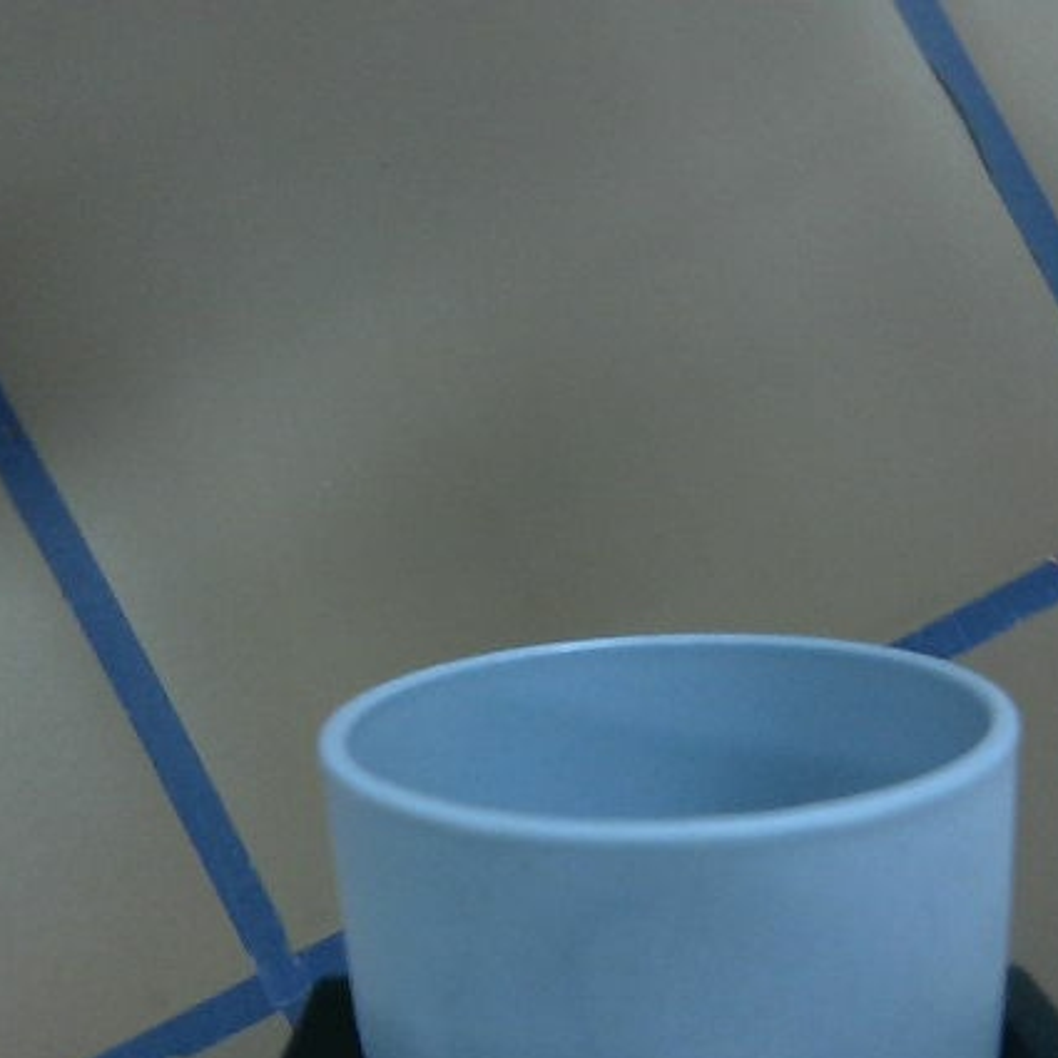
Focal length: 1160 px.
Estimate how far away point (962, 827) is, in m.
0.141
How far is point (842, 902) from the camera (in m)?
0.117
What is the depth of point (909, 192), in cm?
27.7
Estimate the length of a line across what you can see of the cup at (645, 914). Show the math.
Real size: about 8.2 cm
Edge pixels: (344, 914), (1011, 914)
Size in the image = 1011 - 344 = 667 px
